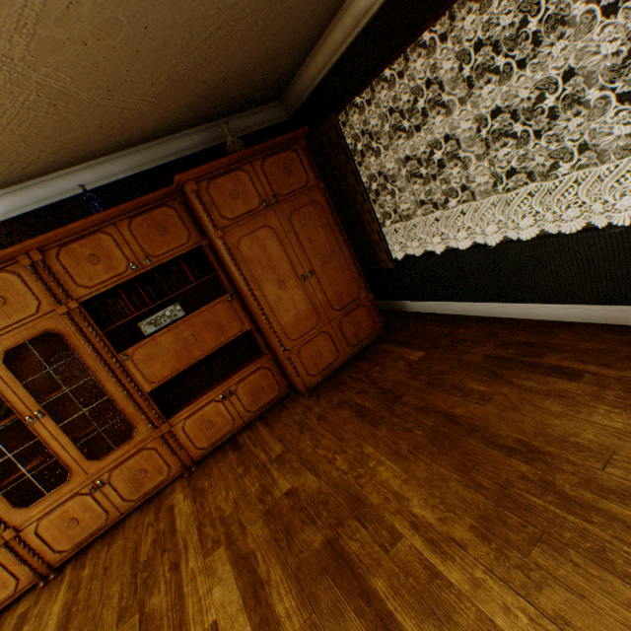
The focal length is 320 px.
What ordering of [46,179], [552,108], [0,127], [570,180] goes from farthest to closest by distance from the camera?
[552,108]
[570,180]
[46,179]
[0,127]

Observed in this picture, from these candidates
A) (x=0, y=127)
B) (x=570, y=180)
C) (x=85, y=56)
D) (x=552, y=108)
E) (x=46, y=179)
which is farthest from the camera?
(x=552, y=108)

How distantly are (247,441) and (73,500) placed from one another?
1.59 m

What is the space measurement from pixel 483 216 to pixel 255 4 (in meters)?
2.48

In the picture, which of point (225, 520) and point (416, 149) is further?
point (416, 149)

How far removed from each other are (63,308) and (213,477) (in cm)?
205

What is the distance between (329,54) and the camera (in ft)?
10.5

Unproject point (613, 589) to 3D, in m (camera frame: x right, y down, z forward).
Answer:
(1.18, 1.08, 1.24)

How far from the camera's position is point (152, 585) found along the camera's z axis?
2258 millimetres

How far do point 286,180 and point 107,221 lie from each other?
5.72 ft

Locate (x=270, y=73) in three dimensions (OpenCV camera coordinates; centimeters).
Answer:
(-47, -251, 327)

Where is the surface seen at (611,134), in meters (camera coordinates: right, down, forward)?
(1.92, -1.17, 2.05)

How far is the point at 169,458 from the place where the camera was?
3213 mm

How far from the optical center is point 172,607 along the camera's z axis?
2.03 meters

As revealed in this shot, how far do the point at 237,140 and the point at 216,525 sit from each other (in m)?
3.60

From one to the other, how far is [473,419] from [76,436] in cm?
342

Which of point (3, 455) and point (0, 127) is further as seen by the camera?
point (3, 455)

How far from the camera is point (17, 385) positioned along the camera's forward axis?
2.63 m

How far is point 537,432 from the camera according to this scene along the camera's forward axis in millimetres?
1971

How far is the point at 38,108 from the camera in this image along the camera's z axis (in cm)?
216

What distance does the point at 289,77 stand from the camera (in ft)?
11.7

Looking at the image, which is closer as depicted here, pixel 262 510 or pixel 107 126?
pixel 262 510

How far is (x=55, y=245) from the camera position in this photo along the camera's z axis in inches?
106
